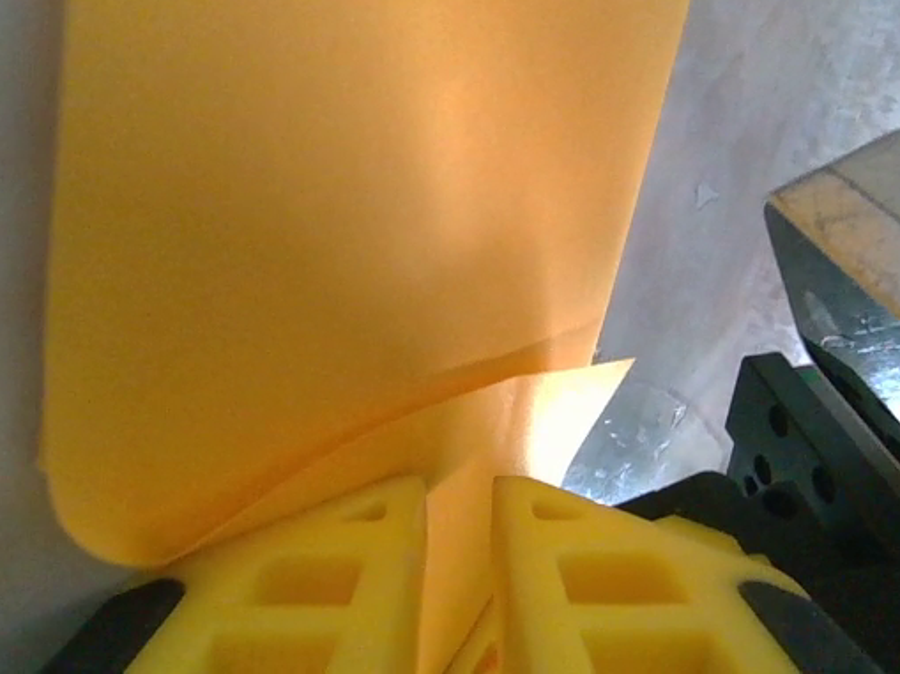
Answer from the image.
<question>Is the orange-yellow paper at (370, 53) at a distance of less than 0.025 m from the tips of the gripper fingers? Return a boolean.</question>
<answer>False</answer>
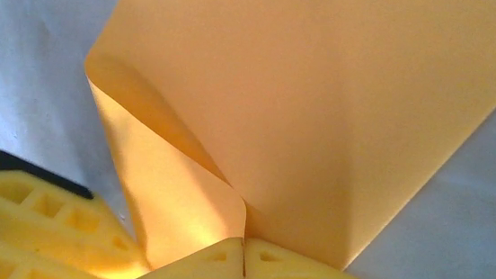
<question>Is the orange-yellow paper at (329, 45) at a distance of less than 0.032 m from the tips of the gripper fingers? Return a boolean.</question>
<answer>False</answer>
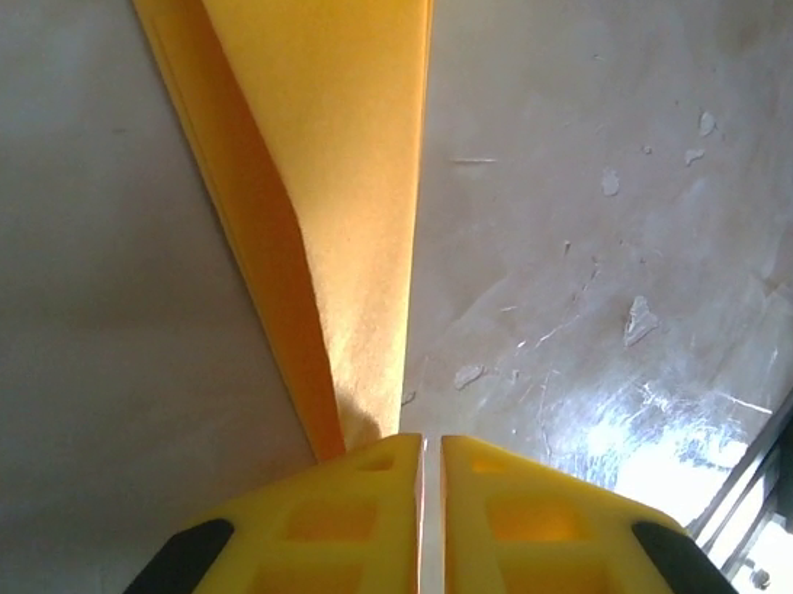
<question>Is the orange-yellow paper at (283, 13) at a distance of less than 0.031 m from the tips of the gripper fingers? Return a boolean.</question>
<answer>False</answer>
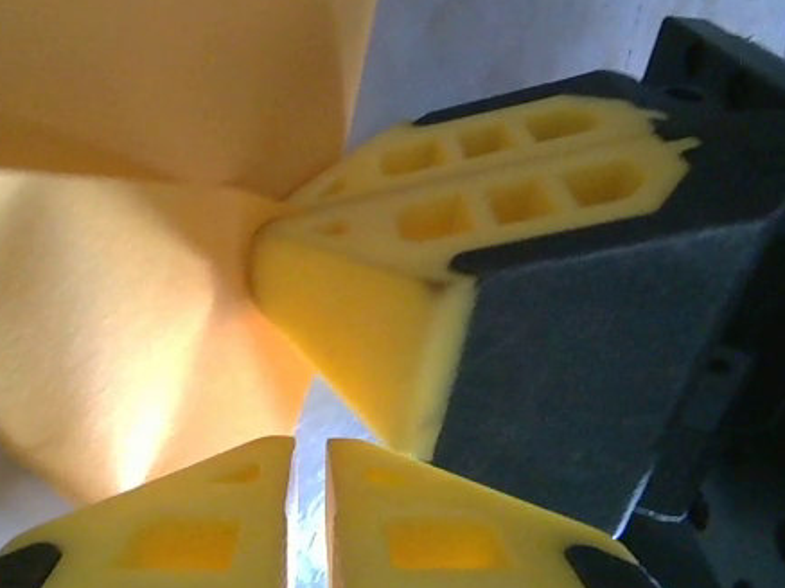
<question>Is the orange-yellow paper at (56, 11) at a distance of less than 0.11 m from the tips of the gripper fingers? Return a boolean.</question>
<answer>True</answer>
